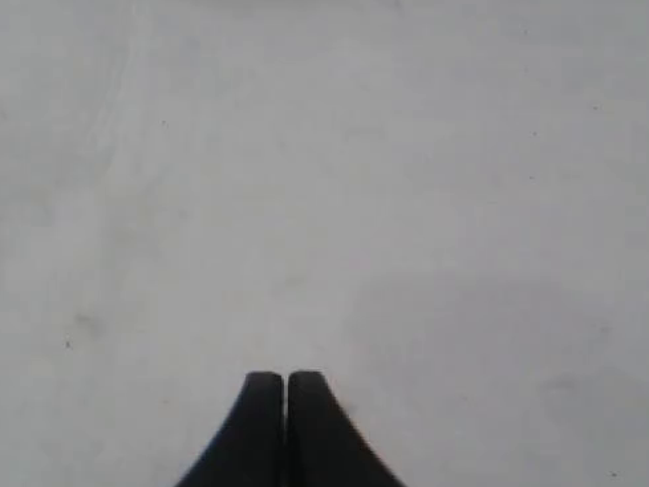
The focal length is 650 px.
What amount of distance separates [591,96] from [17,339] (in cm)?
26.7

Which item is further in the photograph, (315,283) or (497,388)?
(315,283)

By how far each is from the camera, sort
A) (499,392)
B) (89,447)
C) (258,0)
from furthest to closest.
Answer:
(258,0) > (499,392) > (89,447)

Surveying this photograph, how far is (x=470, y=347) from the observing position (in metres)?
0.223

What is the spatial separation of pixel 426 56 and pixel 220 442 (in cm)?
27.3

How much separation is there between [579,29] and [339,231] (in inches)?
7.53

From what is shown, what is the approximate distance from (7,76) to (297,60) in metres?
0.137

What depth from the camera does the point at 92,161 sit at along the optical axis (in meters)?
0.267

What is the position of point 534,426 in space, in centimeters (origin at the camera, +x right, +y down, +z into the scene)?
(6.4, 5.6, 20.5)

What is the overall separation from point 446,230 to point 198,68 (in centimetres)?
14.5

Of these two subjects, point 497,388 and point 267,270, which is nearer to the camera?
point 497,388

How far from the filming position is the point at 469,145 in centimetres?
28.8

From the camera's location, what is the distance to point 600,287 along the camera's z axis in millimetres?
242

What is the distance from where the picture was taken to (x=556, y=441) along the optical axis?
20.2cm

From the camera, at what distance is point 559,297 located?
238 mm

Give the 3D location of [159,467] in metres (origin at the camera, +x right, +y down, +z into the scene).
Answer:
(-0.048, 0.066, 0.189)

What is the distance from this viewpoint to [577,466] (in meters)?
0.198

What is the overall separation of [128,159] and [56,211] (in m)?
0.037

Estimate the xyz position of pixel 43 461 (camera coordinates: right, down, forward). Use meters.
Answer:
(-0.083, 0.064, 0.188)

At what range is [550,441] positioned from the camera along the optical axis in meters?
0.202

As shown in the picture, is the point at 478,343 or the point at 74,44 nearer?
the point at 478,343

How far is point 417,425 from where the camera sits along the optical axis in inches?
7.97

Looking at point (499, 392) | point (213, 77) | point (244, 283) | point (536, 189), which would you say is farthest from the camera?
point (213, 77)
